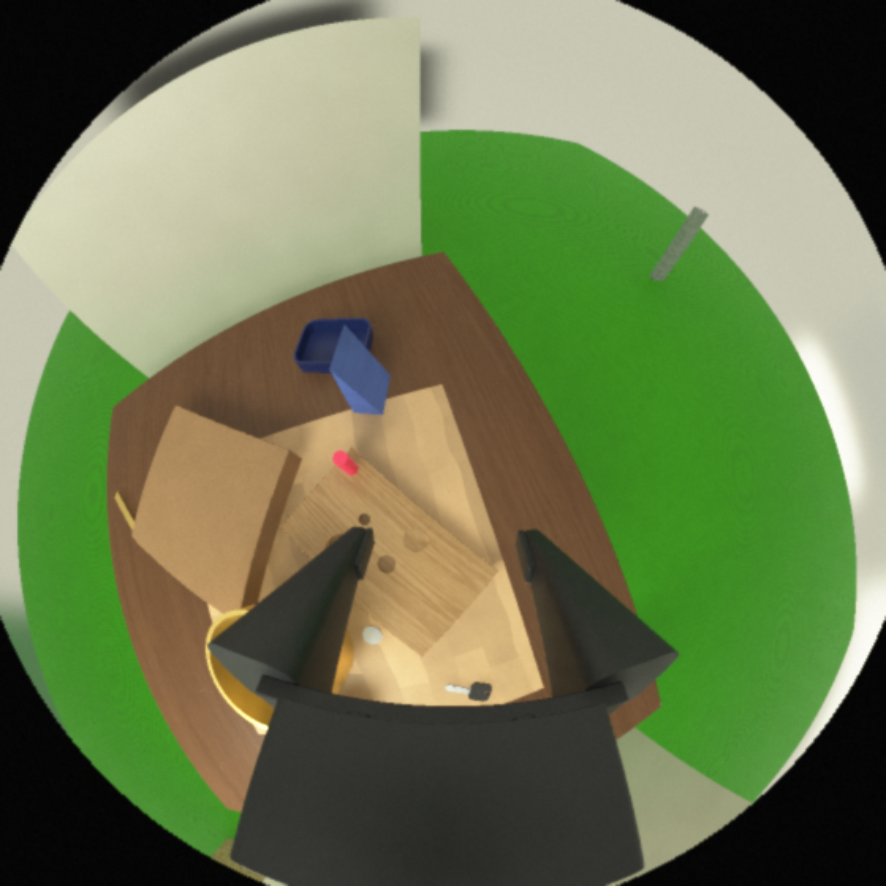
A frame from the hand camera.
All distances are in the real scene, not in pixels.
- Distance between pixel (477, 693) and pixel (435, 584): 0.126 metres
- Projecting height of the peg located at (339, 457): 0.039 metres
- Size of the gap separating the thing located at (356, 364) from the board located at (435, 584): 0.041 metres
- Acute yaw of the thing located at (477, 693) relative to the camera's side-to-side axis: 14°
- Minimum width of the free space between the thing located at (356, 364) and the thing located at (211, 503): 0.073 metres
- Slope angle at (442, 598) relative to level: 0°
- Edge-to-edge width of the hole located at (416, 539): 0.023 metres
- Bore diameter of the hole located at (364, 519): 0.011 metres
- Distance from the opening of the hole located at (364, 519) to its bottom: 0.009 metres
